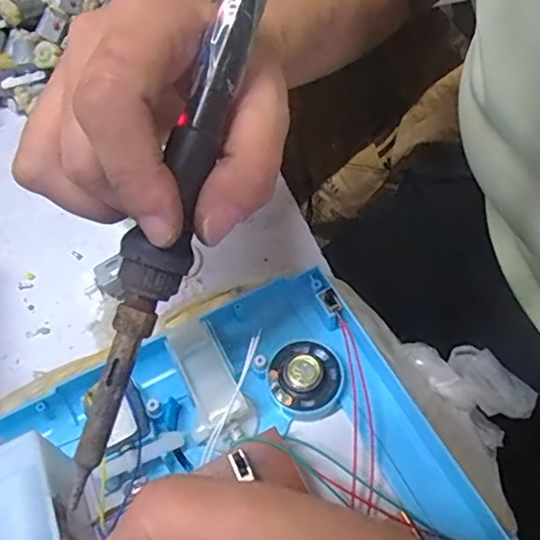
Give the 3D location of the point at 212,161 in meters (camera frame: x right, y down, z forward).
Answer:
(-0.019, -0.035, 0.174)

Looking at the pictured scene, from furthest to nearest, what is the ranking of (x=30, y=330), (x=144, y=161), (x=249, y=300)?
(x=30, y=330)
(x=249, y=300)
(x=144, y=161)

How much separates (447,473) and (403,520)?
24mm

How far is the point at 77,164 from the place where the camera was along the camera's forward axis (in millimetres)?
166

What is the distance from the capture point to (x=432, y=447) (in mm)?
212

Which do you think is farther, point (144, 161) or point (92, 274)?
point (92, 274)

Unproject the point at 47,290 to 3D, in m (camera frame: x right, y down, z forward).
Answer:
(-0.119, 0.010, 0.296)

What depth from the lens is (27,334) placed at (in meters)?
0.283

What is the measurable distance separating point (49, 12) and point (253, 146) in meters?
0.309

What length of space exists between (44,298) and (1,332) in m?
0.026

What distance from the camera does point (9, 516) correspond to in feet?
0.557

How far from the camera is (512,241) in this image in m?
0.320

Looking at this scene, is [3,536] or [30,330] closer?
[3,536]

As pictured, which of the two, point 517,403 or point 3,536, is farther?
point 517,403

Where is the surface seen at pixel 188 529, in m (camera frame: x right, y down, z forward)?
(-0.021, 0.066, 0.146)

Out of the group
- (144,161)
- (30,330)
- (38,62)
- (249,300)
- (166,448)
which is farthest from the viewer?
(38,62)

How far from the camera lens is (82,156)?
16.5 cm

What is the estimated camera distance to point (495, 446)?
0.792 feet

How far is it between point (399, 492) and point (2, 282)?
0.742ft

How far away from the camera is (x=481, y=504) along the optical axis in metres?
0.198

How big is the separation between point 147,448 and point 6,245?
168mm

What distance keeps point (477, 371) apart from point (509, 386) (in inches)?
0.48

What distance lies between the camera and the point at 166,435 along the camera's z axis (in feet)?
0.698
